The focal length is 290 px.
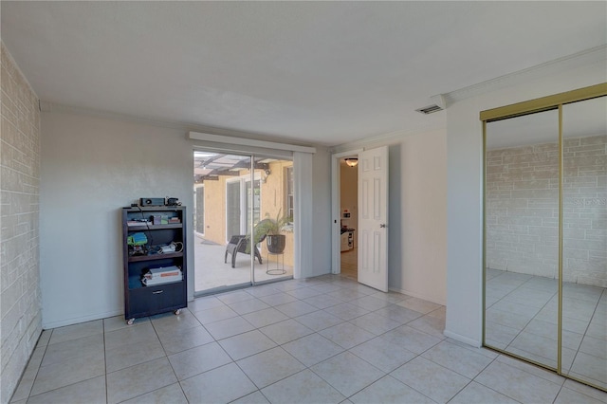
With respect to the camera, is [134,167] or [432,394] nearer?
[432,394]

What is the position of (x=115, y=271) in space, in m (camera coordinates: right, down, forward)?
(-2.22, 0.82, 3.37)

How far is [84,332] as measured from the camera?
2.95m

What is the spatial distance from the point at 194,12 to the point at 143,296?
294cm

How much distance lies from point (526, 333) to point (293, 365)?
2082 mm

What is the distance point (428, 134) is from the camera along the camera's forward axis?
3859 mm

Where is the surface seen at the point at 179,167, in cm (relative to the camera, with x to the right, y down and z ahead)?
(-164, -46, 378)

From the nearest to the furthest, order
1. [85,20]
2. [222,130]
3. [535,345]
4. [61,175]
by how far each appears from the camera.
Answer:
[85,20]
[535,345]
[61,175]
[222,130]

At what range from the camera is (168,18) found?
1592 mm

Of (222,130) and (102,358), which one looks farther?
(222,130)

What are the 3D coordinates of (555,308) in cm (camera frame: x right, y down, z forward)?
(206, 87, 233)

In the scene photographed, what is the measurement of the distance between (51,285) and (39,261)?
30cm

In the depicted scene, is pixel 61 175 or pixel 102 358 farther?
pixel 61 175

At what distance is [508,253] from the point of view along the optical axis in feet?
8.73

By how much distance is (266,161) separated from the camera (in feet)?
15.9

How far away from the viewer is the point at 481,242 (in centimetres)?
263

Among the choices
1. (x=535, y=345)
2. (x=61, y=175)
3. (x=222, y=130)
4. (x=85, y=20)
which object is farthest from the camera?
(x=222, y=130)

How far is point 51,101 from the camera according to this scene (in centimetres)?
294

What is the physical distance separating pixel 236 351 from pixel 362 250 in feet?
8.73

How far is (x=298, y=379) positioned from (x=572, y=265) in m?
2.35

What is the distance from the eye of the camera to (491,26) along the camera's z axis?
1.68 m

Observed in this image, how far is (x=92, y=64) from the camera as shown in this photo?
212 cm

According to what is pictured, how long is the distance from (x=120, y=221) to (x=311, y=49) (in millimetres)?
2959
